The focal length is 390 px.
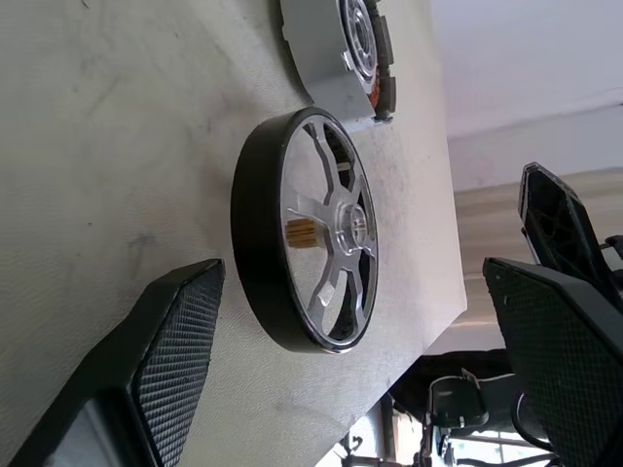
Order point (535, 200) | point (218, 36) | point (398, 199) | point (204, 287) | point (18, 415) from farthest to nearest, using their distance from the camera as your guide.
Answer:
point (398, 199)
point (535, 200)
point (218, 36)
point (204, 287)
point (18, 415)

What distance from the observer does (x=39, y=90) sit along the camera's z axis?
0.245 ft

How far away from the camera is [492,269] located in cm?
9.9

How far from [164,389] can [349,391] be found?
0.486ft

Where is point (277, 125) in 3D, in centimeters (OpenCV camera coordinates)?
(-1.0, -3.2, 11.3)

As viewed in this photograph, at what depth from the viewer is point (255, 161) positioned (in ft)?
0.346

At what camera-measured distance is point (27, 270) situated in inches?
2.73

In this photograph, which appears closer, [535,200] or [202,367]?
[202,367]

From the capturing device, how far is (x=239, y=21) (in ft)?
0.466

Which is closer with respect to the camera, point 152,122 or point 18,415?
point 18,415

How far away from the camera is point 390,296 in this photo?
0.891 feet

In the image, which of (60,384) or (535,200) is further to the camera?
(535,200)

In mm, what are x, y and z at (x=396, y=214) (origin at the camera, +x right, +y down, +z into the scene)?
(69, -16, 313)

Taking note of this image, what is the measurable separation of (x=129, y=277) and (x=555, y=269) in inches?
7.65

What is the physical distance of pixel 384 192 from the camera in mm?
291

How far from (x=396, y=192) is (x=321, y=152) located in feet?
0.673

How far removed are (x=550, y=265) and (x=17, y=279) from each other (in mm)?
214

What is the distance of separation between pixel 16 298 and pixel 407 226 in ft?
1.004

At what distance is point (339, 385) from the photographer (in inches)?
7.34

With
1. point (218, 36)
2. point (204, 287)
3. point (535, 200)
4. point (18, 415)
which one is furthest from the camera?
point (535, 200)

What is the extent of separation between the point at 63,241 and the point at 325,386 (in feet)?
0.430

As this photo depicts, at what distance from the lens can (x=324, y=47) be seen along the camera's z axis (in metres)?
0.157

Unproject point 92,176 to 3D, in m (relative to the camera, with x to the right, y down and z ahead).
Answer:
(-0.048, -0.013, 0.083)
